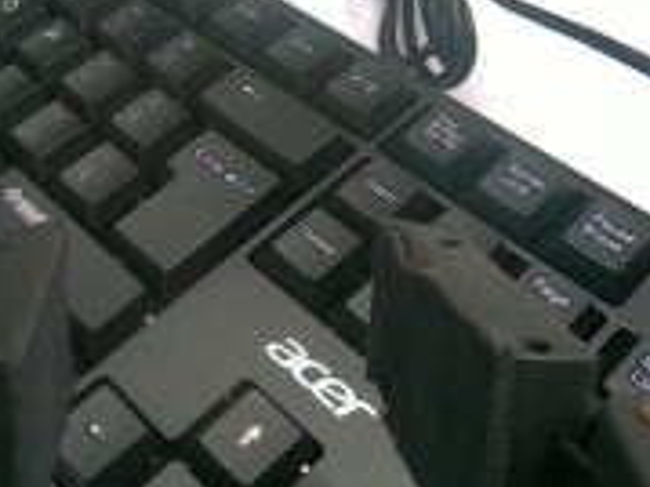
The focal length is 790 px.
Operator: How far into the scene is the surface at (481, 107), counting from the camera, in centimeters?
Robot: About 22.0 centimeters.
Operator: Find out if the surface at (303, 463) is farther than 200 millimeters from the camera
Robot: No
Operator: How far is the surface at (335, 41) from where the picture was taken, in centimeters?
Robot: The depth is 19.7 centimeters.
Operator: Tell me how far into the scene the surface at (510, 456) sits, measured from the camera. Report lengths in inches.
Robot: Roughly 3.0 inches from the viewpoint.
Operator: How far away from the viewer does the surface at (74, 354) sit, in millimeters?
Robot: The camera is 149 millimeters from the surface at (74, 354).
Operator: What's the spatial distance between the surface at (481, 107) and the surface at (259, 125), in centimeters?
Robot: Around 7.0 centimeters.
